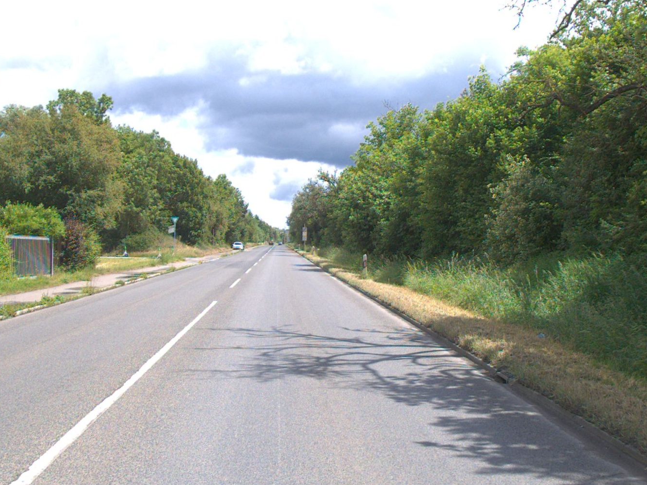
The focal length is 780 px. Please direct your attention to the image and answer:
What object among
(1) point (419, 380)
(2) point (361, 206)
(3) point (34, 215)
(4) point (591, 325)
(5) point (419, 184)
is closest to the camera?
(1) point (419, 380)

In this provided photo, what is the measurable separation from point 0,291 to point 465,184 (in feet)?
54.9

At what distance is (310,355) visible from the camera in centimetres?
1069

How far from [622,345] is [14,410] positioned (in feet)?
24.8

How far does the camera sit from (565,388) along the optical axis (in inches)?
294

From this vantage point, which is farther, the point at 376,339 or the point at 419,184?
the point at 419,184

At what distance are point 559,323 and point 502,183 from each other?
1204 cm

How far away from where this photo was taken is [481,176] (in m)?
28.9

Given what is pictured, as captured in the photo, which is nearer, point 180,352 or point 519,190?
point 180,352

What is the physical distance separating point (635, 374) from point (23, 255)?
25.6 meters

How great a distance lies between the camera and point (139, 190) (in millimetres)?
78157

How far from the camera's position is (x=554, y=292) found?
1713cm

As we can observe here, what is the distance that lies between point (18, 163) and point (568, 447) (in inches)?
1339

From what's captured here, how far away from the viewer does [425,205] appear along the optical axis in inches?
1364

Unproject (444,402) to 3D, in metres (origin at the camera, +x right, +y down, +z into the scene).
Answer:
(1.20, 1.51, 7.78)

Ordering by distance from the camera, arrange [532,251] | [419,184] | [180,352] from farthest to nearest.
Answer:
[419,184], [532,251], [180,352]

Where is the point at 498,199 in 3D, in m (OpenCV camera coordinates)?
(5.58, -1.30, 25.17)

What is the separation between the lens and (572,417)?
715 centimetres

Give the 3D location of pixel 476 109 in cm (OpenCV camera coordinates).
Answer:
(588, -487, 3027)

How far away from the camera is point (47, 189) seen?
37182mm

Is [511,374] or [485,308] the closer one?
[511,374]

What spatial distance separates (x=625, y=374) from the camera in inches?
363

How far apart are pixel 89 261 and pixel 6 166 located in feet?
18.5
